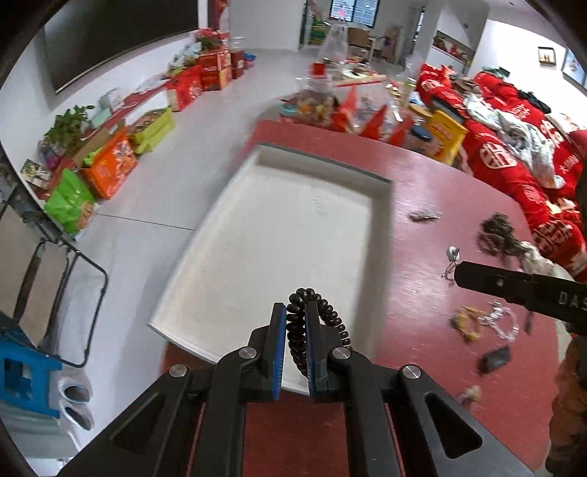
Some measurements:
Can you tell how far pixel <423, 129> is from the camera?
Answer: 63.3 cm
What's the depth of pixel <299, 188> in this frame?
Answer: 31.4 cm
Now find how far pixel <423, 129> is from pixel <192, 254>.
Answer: 82.6 cm
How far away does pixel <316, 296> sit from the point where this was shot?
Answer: 13.0 cm
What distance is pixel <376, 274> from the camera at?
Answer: 23.8 cm
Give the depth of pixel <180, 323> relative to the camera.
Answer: 20.5 cm
